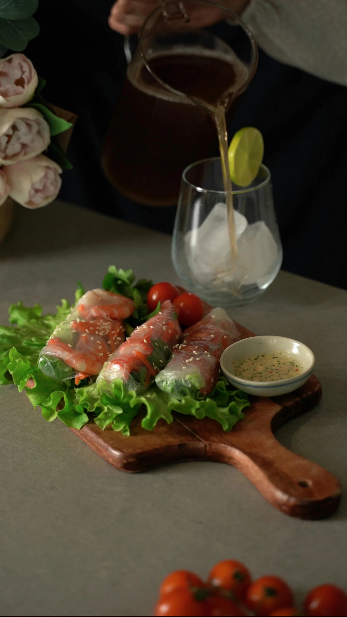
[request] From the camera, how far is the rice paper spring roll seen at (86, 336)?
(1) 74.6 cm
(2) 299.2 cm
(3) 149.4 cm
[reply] 1
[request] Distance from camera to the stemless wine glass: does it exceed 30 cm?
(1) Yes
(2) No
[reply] 1
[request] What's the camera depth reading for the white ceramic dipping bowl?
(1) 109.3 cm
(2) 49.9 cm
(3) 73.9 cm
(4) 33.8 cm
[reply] 3
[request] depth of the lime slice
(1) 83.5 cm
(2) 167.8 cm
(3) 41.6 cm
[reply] 1
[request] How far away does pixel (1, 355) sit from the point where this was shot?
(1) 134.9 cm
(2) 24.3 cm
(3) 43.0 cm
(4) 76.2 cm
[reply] 4
